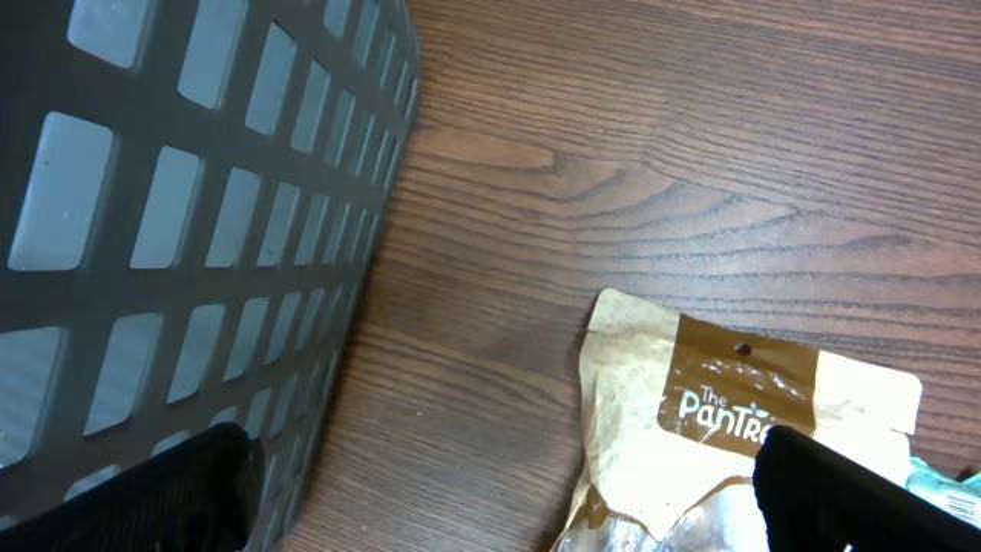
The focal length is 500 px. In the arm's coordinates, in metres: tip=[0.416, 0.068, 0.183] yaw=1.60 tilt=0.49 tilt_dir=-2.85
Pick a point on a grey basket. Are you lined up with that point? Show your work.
Grey basket: pixel (206, 121)
Where the gripper would land: (536, 343)
Error right in the picture ≈ -0.065 m
Error up in the picture ≈ 0.069 m
Picture right, in the arm's axes = (cos(yaw), sin(yaw)) = (cos(1.60), sin(1.60)) = (-0.029, 1.000)
Picture up, in the arm's axes = (-sin(yaw), cos(yaw)) = (-1.000, -0.029)
Move = error right × picture right + error up × picture up = -0.065 × (-0.029, 1.000) + 0.069 × (-1.000, -0.029) = (-0.067, -0.067) m
Target = tip + move = (0.416, 0.068) + (-0.067, -0.067) = (0.349, 0.001) m
Length of the move = √((-0.067)² + (-0.067)²) = 0.095 m
Lined up (within 0.02 m)? 0.095 ≥ 0.02, so no
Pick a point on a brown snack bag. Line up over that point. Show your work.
Brown snack bag: pixel (693, 384)
Where the gripper would land: (536, 343)
Error right in the picture ≈ 0.078 m
Error up in the picture ≈ -0.015 m
Picture right, in the arm's axes = (cos(yaw), sin(yaw)) = (cos(1.60), sin(1.60)) = (-0.029, 1.000)
Picture up, in the arm's axes = (-sin(yaw), cos(yaw)) = (-1.000, -0.029)
Move = error right × picture right + error up × picture up = 0.078 × (-0.029, 1.000) + (-0.015) × (-1.000, -0.029) = (0.013, 0.078) m
Target = tip + move = (0.416, 0.068) + (0.013, 0.078) = (0.429, 0.146) m
Length of the move = √(0.013² + 0.078²) = 0.079 m
Lined up before the move (within 0.02 m)? 0.079 ≥ 0.02, so no
